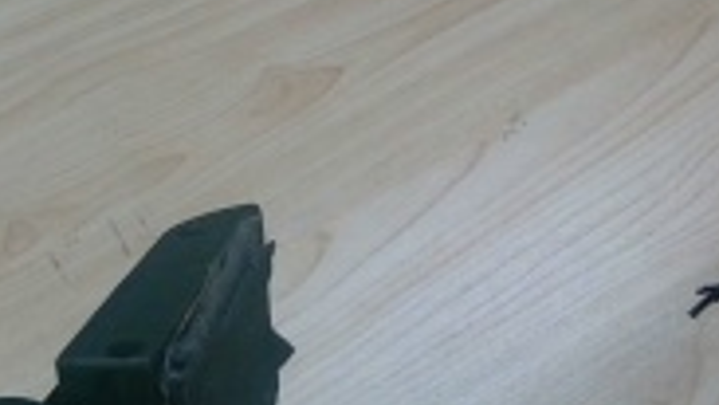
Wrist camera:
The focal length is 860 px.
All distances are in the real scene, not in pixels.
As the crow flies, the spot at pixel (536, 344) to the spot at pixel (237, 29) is 17.6 cm.
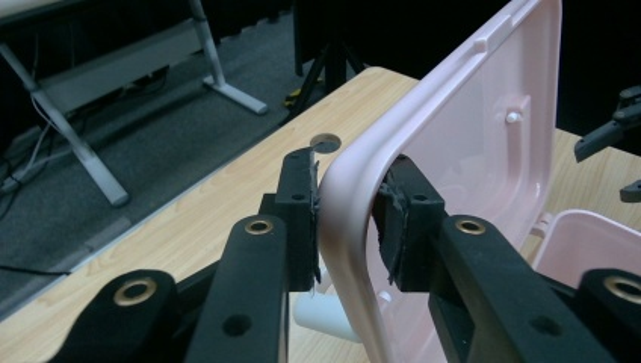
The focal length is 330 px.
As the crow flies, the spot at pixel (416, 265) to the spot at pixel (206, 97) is 190.3 cm.
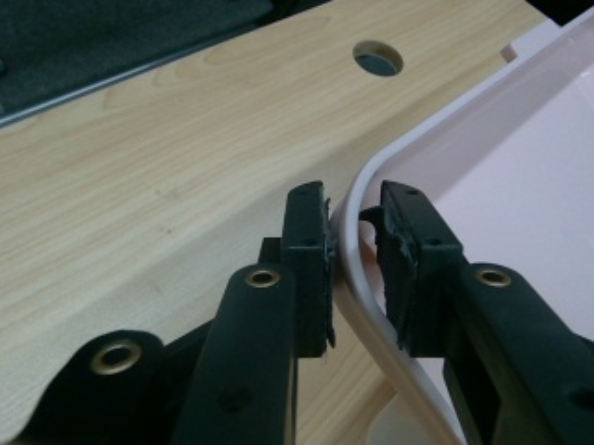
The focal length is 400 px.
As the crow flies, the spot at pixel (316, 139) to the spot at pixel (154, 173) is 12.1 cm.
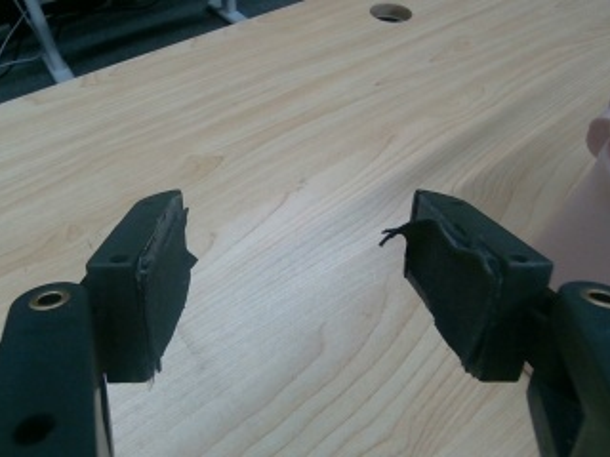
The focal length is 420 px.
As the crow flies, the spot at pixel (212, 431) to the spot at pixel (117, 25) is 193.8 cm.
